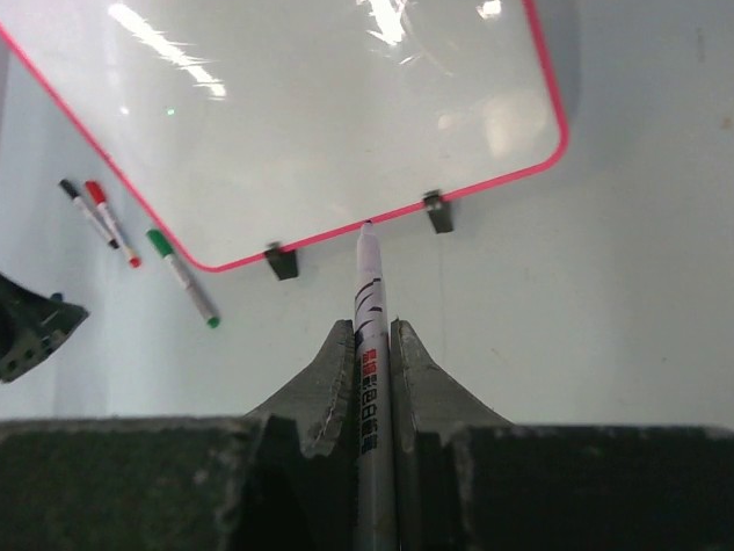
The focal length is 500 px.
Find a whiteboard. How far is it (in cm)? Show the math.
Position in the image: (280, 113)
Endpoints: (82, 132), (566, 132)
Size in the image = 566 - 82 = 484 px
True size ≈ 37.3 cm
Distance = focal length · true size / size in the image = 500 · 37.3 / 484 = 38.5 cm
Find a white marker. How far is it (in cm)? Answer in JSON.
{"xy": [368, 324], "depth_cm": 12.9}
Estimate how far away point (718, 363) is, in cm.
31.3
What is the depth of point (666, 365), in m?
0.326
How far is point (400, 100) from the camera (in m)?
0.339
